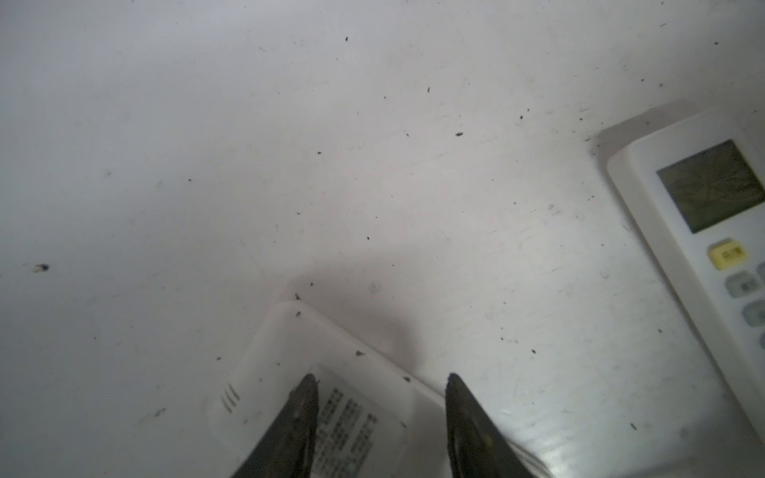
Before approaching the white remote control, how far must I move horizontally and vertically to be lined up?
Right by 12.9 cm and up by 5.8 cm

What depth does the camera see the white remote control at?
11.1 cm

